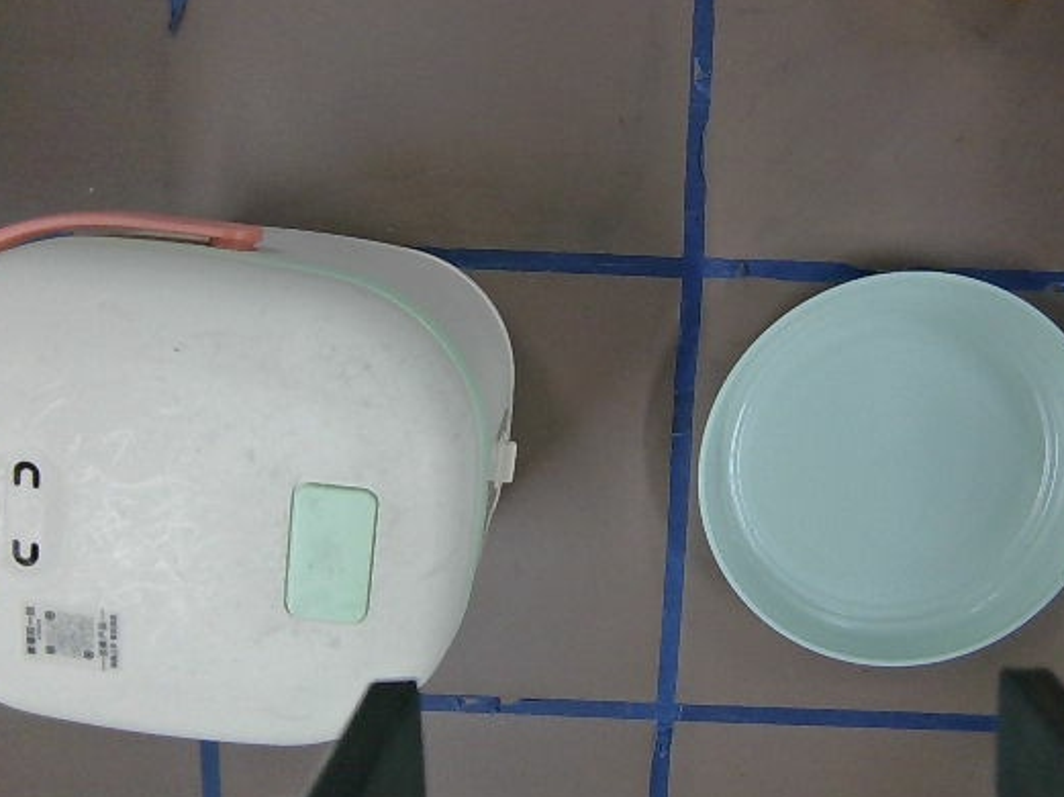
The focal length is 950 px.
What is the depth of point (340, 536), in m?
0.298
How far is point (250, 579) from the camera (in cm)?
30.0
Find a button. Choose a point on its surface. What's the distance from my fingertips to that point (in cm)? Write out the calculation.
Where the fingertips would meet: pixel (703, 693), depth ≈ 16.0 cm
Button: pixel (329, 550), depth ≈ 29.9 cm
Ahead = object depth − fingertip depth = 29.9 − 16.0 = 13.9 cm
Right of the fingertips ≈ -10.7 cm
Down from the fingertips ≈ 0.5 cm
Straight-line distance = √(ahead² + right² + down²) = √(13.9² + (-10.7)² + 0.5²) = 17.5 cm
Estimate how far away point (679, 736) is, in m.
0.519
